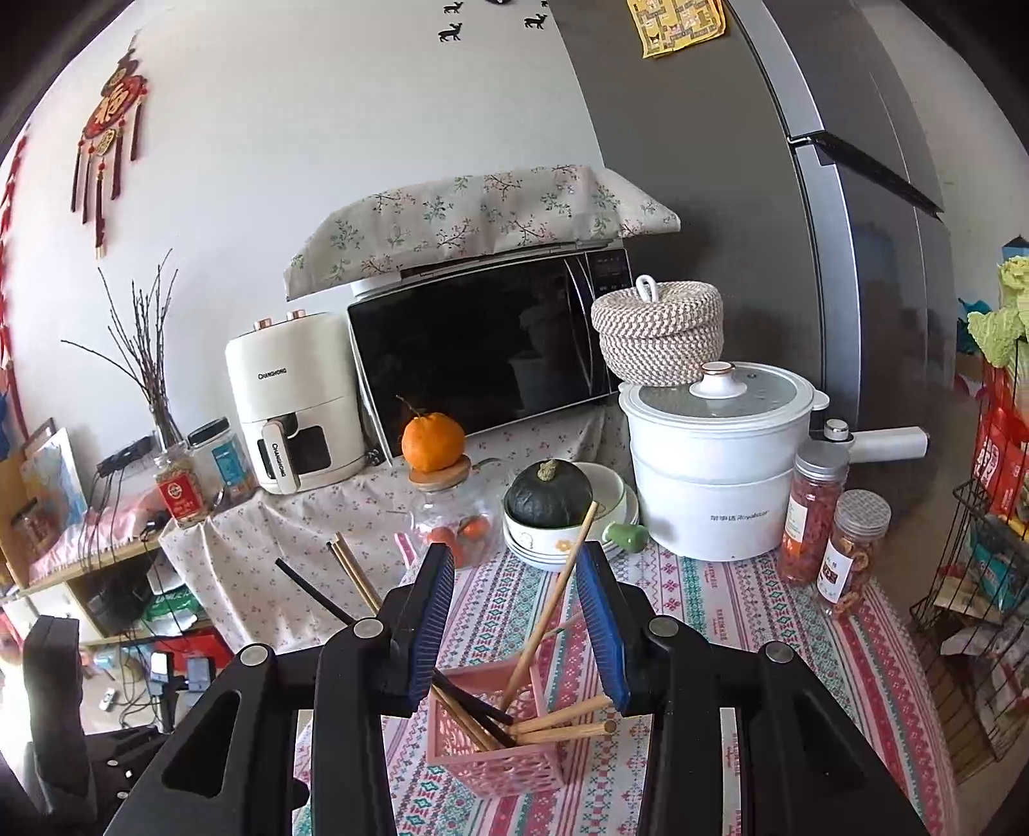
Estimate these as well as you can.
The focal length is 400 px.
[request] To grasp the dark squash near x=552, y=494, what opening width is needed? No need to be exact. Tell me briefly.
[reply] Around 102 mm, I'd say.
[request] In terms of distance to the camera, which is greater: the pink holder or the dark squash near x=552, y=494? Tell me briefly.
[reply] The dark squash is further.
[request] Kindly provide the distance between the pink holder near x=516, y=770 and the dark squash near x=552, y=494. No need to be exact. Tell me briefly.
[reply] About 297 mm, straight-line.
